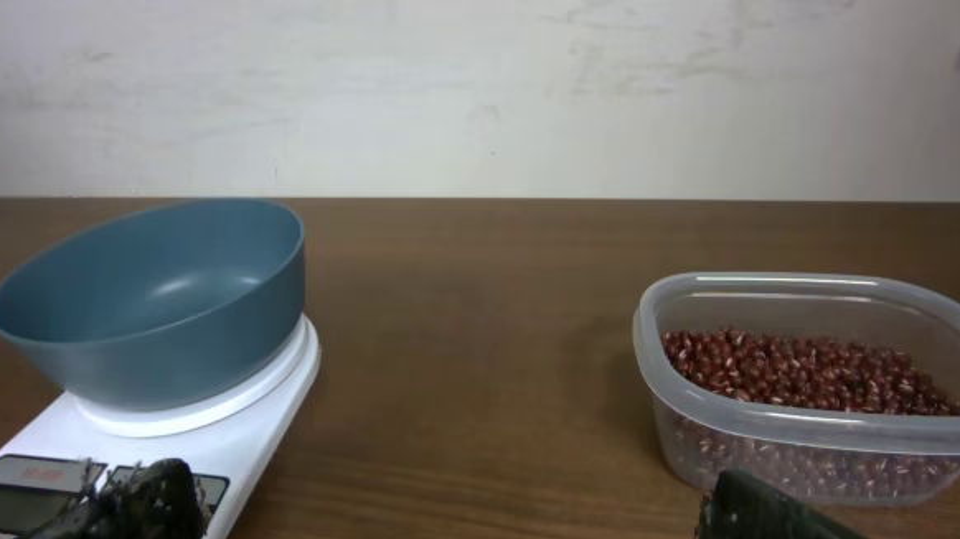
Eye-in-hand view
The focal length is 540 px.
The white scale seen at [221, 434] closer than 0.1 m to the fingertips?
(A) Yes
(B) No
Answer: B
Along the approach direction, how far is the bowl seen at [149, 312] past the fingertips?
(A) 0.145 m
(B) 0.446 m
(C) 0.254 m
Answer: C
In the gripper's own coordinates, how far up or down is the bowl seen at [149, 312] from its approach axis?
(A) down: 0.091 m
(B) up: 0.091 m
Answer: A
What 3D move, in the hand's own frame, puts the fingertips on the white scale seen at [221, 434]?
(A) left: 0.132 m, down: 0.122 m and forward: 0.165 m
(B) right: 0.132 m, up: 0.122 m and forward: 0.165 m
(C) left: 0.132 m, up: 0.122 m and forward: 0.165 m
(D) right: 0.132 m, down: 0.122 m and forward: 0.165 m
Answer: A
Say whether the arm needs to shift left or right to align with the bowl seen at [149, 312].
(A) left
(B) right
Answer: A
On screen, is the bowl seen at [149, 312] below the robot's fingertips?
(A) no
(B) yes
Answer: A
